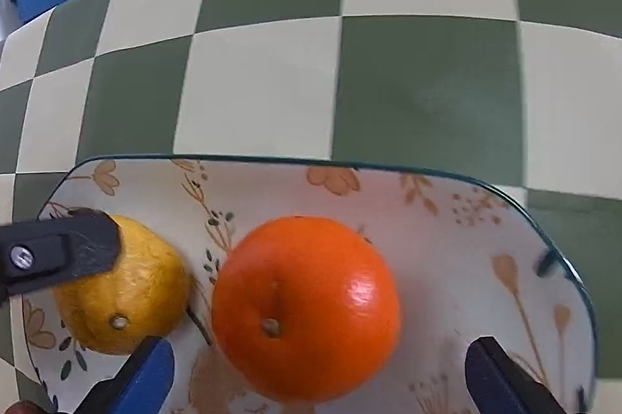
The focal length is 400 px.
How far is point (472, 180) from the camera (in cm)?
11.8
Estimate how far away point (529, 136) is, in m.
0.137
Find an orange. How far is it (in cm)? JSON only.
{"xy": [304, 312], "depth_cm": 10.4}
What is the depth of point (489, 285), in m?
0.128
